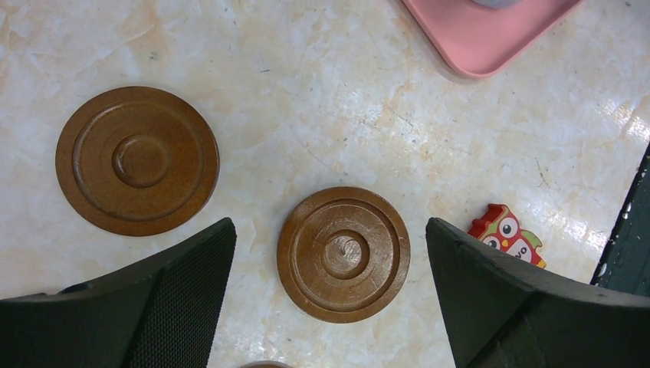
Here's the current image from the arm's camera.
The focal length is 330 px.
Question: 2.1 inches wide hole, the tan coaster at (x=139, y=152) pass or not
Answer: no

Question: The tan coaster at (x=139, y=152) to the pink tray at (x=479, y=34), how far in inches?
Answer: 12.0 inches

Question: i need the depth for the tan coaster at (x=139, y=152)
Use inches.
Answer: 9.6 inches

